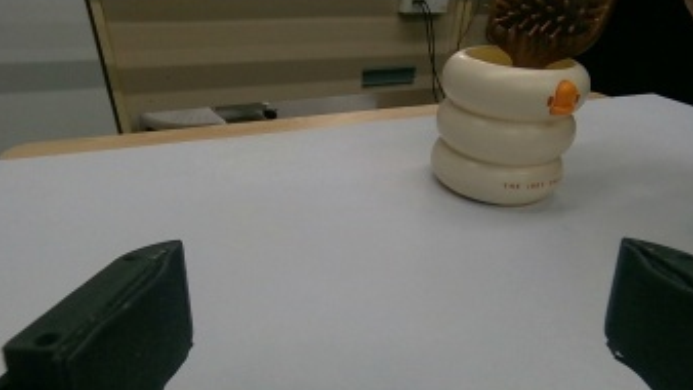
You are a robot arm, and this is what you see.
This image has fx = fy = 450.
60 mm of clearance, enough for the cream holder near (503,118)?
no
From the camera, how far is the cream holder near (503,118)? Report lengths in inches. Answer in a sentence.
From the lens, the cream holder near (503,118) is about 12 in away.
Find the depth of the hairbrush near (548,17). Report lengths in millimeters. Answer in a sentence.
The range from the camera to the hairbrush near (548,17) is 300 mm.
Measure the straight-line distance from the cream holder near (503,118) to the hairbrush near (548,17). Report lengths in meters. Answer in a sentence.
The 3D distance between the cream holder near (503,118) and the hairbrush near (548,17) comes to 0.08 m.
